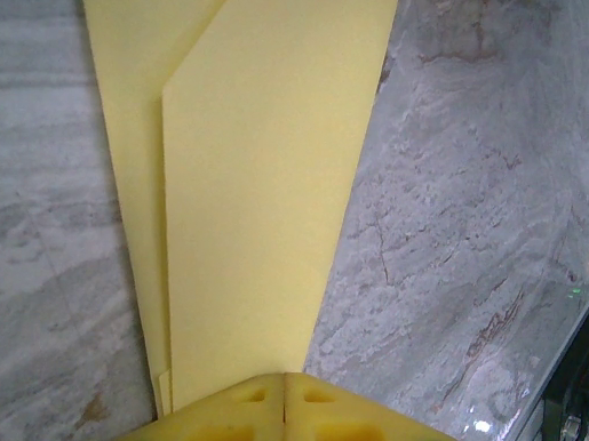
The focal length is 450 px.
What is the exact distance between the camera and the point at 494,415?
206mm

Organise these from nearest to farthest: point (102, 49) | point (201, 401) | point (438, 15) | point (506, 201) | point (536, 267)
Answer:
1. point (102, 49)
2. point (201, 401)
3. point (438, 15)
4. point (506, 201)
5. point (536, 267)

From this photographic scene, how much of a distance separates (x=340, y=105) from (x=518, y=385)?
0.200 meters

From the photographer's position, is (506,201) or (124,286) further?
(506,201)

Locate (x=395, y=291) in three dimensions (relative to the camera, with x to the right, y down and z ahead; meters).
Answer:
(0.027, 0.019, 0.121)

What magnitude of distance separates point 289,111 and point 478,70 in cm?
7.7

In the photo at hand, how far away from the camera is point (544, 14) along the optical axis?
0.156 metres

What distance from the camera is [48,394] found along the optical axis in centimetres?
6.0

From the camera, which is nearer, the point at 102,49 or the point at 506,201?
the point at 102,49

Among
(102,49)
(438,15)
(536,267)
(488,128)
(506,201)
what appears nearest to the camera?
(102,49)

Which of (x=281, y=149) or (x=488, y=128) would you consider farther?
(x=488, y=128)

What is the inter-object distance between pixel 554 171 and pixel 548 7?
7.0 centimetres

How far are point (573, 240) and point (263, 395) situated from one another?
0.224m

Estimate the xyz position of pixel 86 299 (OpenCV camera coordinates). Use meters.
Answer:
(-0.029, 0.011, 0.061)

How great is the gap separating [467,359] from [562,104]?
4.30 inches

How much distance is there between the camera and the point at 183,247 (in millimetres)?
69

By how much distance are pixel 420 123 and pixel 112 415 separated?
3.66 inches

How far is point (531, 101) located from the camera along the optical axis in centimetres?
16.2

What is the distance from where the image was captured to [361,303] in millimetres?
111

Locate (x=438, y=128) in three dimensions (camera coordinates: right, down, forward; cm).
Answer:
(3.8, -2.4, 12.0)

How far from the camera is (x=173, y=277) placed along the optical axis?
69mm

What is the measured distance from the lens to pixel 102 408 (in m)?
0.066

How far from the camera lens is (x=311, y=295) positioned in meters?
0.093
